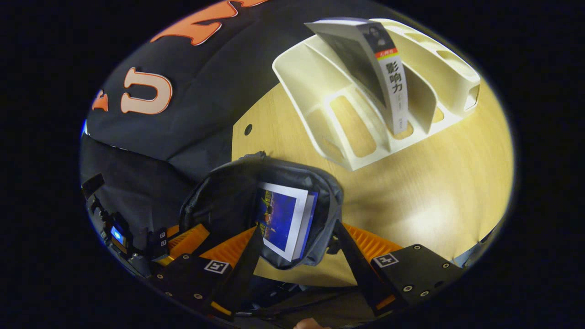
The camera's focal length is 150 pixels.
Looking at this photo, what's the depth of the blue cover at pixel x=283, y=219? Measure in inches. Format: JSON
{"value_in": 10.7}

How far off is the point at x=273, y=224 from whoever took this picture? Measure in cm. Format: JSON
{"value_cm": 28.9}

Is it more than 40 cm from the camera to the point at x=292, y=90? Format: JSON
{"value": false}

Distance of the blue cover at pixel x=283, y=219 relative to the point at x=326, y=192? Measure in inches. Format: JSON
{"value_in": 4.0}

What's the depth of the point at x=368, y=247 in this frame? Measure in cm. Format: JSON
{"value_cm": 8.9}

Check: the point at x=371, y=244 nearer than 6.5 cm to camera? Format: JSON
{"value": false}

